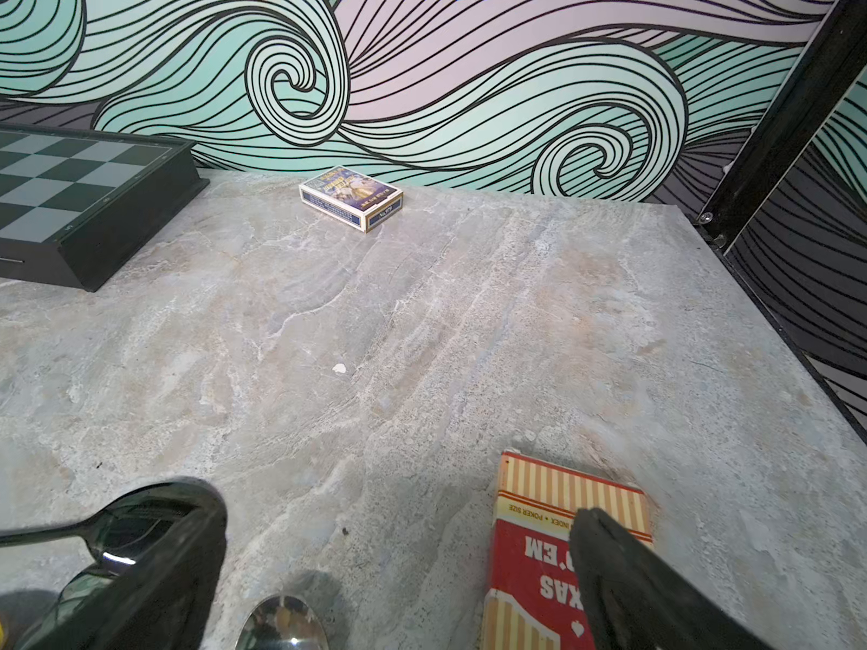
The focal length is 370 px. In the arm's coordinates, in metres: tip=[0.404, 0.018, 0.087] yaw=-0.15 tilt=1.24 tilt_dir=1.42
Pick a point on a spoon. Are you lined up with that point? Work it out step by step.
Spoon: pixel (280, 626)
Spot straight below the gripper: (387, 597)
Offset right in the image: about -0.042 m
Offset up in the image: about -0.010 m
Image right, in the arm's axes = (cos(yaw), sin(yaw)) = (cos(-0.15), sin(-0.15)) = (0.989, -0.149)
Image up, in the arm's axes = (-sin(yaw), cos(yaw)) = (0.149, 0.989)
Move = offset right * image right + offset up * image up = -0.042 * (0.989, -0.149) + (-0.010) * (0.149, 0.989) = (-0.043, -0.004) m
New position = tip + move = (0.404, 0.018) + (-0.043, -0.004) = (0.361, 0.014) m
Length of the move = sqrt((-0.043)^2 + (-0.004)^2) = 0.043 m
Lined up (within 0.02 m)? 0.043 >= 0.02, so no
